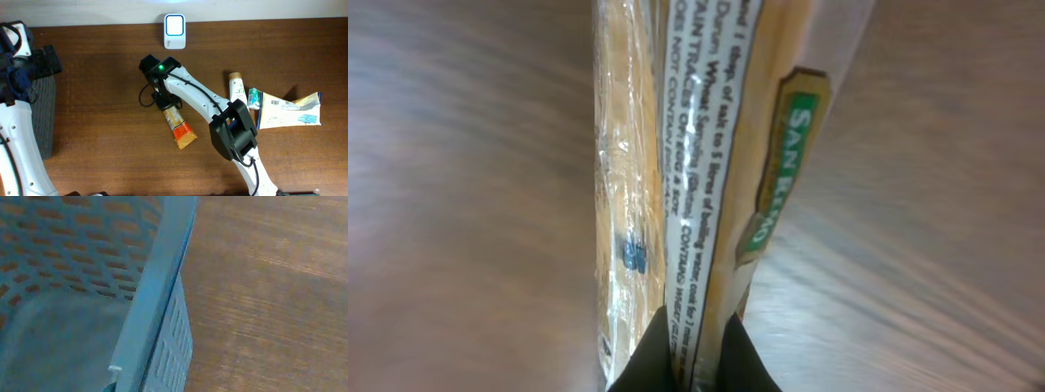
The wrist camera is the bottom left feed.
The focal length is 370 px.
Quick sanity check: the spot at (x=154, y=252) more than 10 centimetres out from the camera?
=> yep
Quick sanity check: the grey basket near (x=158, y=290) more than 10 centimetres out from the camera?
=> yep
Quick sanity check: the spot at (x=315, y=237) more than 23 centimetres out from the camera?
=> yep
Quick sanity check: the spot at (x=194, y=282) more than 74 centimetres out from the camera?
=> nope
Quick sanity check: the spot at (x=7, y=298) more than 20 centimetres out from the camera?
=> yep
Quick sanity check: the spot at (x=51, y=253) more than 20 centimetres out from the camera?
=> yep
